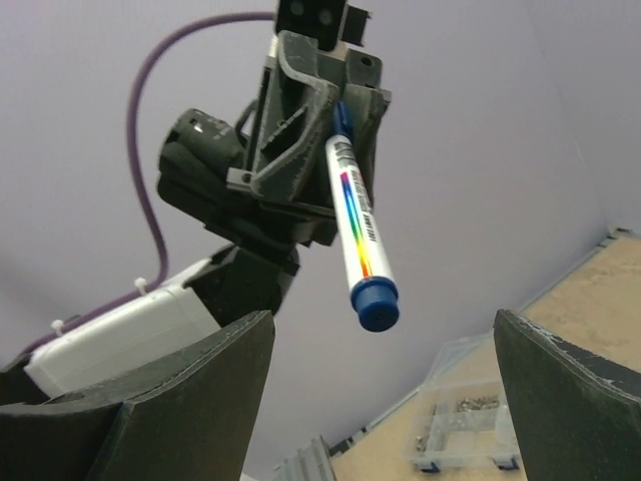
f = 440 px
1. does the blue-capped marker fall within 10cm of gripper tips
(yes/no)
Yes.
